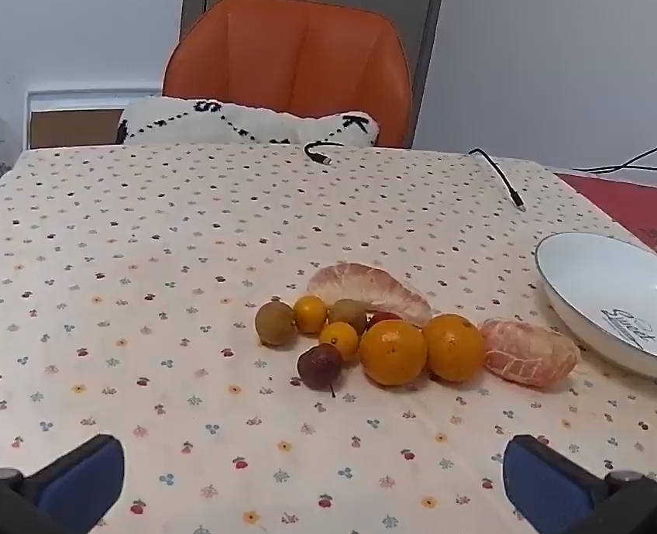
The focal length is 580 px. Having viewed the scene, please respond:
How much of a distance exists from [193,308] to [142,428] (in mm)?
113

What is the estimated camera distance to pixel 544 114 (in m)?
1.440

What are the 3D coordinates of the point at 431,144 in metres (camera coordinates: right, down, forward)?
(0.364, -0.433, 1.986)

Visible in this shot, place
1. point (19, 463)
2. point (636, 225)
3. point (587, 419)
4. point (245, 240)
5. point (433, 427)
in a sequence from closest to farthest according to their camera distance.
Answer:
point (19, 463) → point (433, 427) → point (587, 419) → point (245, 240) → point (636, 225)

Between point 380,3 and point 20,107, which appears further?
point 380,3

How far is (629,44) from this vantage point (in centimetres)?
113.2

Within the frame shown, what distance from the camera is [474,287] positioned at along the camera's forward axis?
46.1 centimetres

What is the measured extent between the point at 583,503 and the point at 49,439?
25.1 cm

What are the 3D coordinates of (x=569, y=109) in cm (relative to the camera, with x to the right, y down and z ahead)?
(61.6, -40.8, 134.9)

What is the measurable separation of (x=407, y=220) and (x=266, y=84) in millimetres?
649

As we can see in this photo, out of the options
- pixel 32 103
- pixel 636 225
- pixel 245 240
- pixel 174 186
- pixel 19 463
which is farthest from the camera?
pixel 32 103

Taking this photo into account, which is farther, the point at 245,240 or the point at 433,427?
the point at 245,240

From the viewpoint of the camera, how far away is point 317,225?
512 millimetres

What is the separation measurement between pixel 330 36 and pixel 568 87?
669 mm

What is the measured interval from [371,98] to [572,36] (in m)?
0.664

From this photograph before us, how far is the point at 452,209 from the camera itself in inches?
23.29

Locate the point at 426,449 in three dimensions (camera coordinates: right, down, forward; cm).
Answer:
(5.3, 9.7, 29.6)

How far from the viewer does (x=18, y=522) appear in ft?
0.234

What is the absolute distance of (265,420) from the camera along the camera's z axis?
297 mm

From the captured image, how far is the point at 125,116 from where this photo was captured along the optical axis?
0.981 meters

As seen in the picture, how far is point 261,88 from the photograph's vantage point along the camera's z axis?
1090mm

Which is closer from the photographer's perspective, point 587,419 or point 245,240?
point 587,419

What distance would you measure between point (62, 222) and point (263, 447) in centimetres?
28.8
